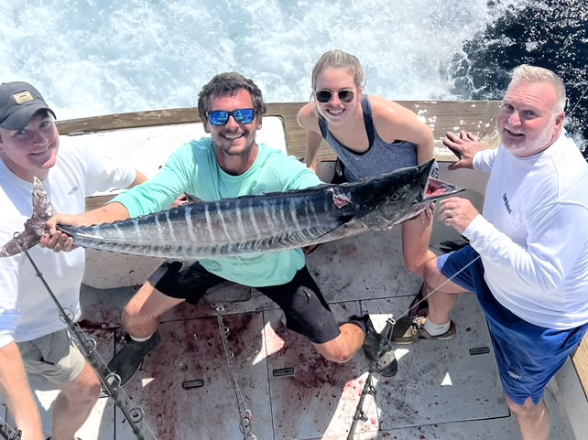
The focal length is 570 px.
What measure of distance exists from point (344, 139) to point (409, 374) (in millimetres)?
1398

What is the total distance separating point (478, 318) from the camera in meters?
3.44

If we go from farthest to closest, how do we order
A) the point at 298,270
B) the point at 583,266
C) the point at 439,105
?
the point at 439,105 > the point at 298,270 > the point at 583,266

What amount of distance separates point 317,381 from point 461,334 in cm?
91

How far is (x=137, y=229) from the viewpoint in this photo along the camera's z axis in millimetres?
2282

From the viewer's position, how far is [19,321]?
2330 millimetres

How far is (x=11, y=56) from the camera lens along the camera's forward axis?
668cm

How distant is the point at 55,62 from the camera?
6712 mm

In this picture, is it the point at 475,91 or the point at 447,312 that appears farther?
the point at 475,91

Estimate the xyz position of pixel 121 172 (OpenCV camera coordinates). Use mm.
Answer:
(-851, -235, 2771)

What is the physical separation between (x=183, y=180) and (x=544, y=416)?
1.97 m

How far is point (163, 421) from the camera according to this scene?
3.03 metres

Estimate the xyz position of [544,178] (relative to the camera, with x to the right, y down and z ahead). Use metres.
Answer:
(0.91, -0.15, 2.07)

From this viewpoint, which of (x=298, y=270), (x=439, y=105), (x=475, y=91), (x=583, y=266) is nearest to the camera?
(x=583, y=266)

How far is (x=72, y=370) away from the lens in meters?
2.53

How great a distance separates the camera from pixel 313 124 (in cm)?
301

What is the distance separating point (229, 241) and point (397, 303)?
1548mm

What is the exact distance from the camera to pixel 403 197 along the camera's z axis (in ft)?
7.18

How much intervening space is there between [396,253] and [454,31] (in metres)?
4.71

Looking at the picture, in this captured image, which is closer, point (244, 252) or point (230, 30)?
point (244, 252)

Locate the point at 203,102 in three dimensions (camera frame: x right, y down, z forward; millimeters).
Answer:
(-382, -496, 2386)

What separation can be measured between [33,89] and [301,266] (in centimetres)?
148

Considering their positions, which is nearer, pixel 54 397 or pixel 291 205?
pixel 291 205
